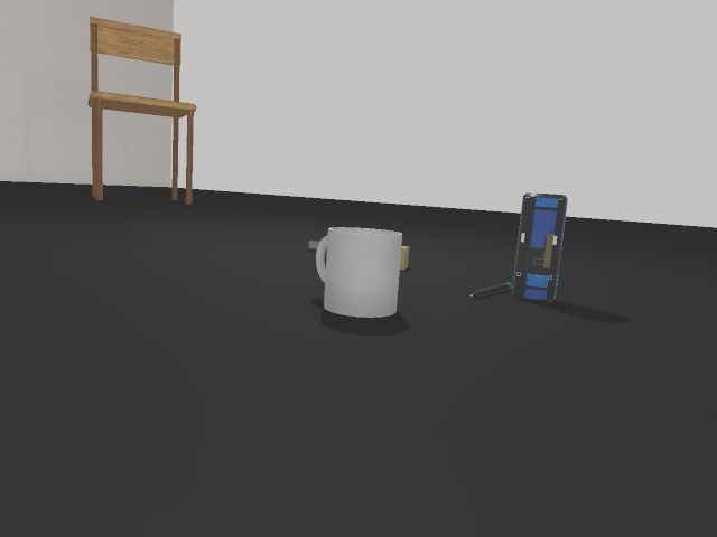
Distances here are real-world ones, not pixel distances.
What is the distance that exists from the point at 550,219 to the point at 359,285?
0.272 meters

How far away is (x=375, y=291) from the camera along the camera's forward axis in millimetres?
520

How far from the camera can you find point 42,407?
0.913 ft

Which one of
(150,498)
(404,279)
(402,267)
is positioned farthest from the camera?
(402,267)

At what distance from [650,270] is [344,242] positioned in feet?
2.742

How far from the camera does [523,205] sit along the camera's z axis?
25.95 inches

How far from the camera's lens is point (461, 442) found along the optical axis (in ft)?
0.889

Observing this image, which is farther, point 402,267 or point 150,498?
point 402,267

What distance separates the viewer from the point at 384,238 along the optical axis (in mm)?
515

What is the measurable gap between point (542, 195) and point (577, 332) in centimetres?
19.4

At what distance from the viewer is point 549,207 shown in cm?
63.6

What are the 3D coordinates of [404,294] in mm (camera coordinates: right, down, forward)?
(57, 32, 650)

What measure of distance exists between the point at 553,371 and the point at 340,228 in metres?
0.269

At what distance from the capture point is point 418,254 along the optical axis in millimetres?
1085

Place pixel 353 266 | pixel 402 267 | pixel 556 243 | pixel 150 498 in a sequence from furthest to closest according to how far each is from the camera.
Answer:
pixel 402 267
pixel 556 243
pixel 353 266
pixel 150 498

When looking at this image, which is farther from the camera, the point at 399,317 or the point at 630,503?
the point at 399,317

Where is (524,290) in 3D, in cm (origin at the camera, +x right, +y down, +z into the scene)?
(20.7, 2.7, 65.9)

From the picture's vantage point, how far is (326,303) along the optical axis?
54.2 cm

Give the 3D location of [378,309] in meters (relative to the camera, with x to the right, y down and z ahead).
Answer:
(0.019, 0.040, 0.524)

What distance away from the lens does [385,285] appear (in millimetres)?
525

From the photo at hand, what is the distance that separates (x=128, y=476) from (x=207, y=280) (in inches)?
17.81

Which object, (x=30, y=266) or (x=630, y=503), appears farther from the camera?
(x=30, y=266)

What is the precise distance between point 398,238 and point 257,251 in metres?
0.492
